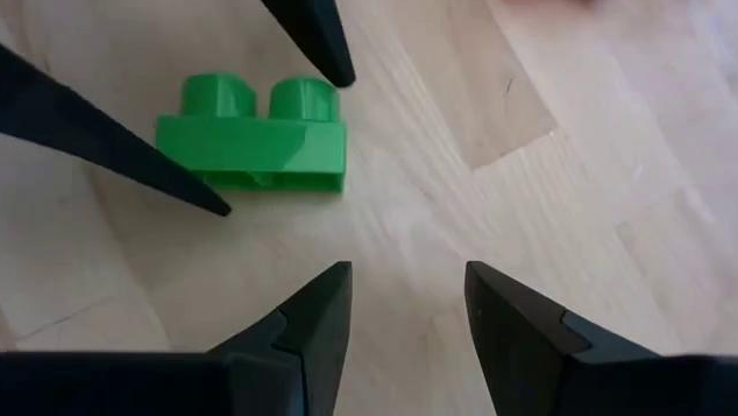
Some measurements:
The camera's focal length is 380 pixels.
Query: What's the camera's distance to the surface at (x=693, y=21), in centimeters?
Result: Approximately 18.9 cm.
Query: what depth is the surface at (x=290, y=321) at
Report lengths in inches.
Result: Maybe 2.7 in.
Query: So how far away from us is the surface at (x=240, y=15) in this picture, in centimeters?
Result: 16.9 cm or so.
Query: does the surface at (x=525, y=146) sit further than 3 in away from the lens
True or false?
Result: true
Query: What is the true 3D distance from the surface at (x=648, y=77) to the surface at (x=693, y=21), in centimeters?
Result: Looks like 4.3 cm.
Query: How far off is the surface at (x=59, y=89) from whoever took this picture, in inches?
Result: Close to 3.5 in.
